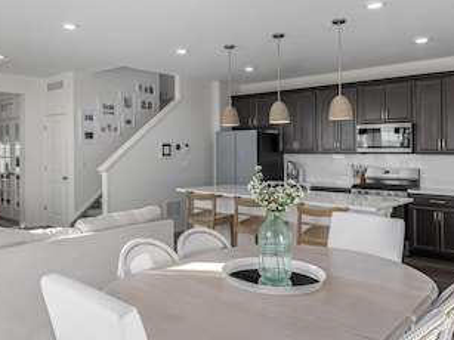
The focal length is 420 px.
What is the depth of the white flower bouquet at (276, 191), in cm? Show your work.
Endpoints: (249, 181), (299, 203)
Real size ≈ 26.4 cm
Size in pixels = √((299 - 249)² + (203 - 181)²) = 55 px
Depth = focal length · real size / size in pixels = 420 · 26.4 / 55 = 201.6 cm
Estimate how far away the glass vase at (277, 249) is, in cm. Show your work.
Endpoints: (275, 212), (275, 287)
Real size ≈ 34.3 cm
Size in pixels = 287 - 212 = 75 px
Depth = focal length · real size / size in pixels = 420 · 34.3 / 75 = 192.1 cm
